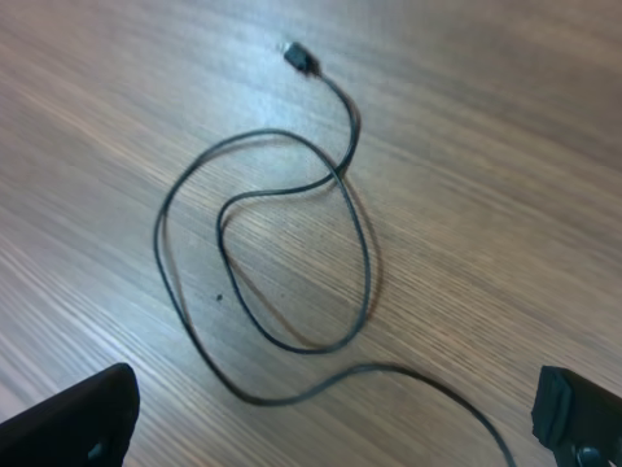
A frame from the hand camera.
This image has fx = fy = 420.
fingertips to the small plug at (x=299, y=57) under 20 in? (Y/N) Y
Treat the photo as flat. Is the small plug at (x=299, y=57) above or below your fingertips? above
